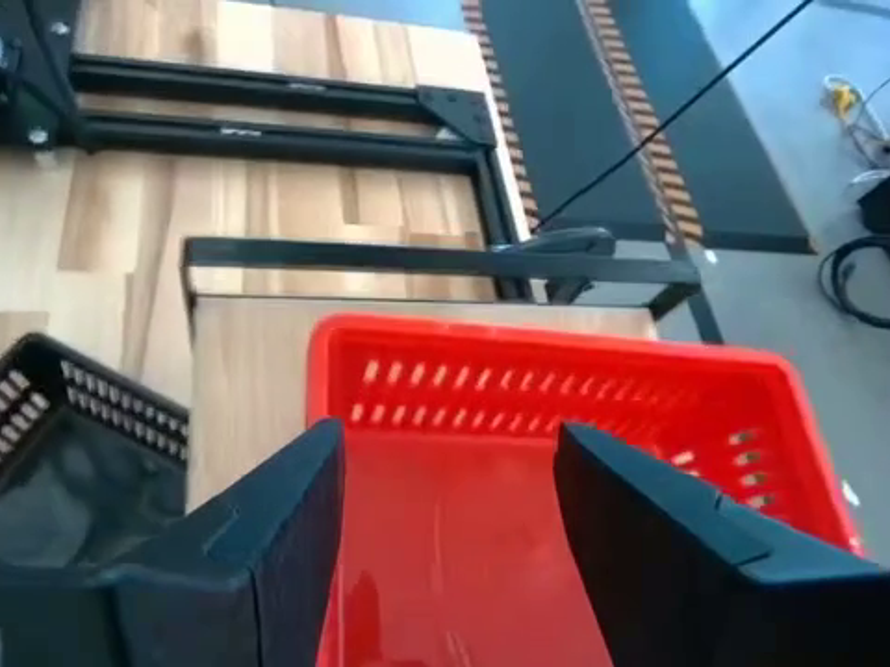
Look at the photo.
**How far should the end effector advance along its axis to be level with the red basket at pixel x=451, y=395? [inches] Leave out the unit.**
3.2

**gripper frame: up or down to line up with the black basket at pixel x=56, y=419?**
down

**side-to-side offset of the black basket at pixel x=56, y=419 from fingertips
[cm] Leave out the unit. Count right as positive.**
-20.2

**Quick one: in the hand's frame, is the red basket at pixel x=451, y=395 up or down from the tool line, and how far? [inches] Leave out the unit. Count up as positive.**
-1.2

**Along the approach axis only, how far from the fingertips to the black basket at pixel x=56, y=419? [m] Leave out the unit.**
0.197

